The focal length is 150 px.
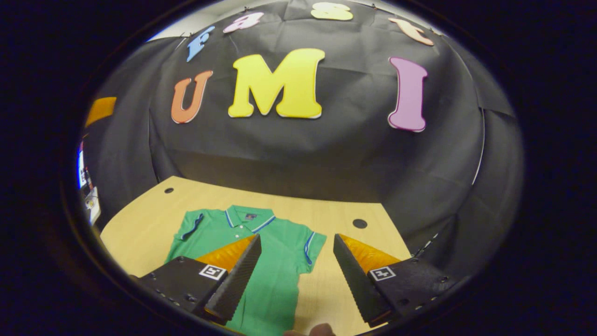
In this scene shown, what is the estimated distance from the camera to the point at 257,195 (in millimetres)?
604

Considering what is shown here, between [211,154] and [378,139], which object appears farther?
[211,154]

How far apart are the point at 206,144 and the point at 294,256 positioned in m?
0.59

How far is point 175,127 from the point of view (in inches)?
22.11

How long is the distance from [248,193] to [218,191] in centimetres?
14.3

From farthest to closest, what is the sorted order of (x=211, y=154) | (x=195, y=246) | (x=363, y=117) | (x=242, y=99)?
(x=211, y=154) > (x=242, y=99) > (x=363, y=117) > (x=195, y=246)

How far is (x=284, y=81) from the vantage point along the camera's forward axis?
1.281 ft

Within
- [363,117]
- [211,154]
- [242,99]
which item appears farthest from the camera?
[211,154]

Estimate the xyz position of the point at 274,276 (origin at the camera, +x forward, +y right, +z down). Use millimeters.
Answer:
(275, -48, 236)

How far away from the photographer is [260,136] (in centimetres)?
49.6

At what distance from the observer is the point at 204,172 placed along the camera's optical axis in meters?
0.63

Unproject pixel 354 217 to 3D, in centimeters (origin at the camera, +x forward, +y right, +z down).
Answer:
(50.0, 20.7, 13.8)

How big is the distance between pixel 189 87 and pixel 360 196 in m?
0.97

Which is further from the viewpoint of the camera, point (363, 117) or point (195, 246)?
point (363, 117)

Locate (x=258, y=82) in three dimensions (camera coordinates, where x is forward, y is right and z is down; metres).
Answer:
(0.407, -0.127, -0.387)

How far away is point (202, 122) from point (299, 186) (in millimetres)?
524

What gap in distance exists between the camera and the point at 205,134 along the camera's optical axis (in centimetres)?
54.2

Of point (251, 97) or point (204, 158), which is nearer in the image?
point (251, 97)

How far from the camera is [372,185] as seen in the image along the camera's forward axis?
0.51 metres

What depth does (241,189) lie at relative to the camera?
0.63 metres

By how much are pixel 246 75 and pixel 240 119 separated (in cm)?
19.8

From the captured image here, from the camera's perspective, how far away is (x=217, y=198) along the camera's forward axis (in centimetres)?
56.3

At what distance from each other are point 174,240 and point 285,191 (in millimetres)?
447
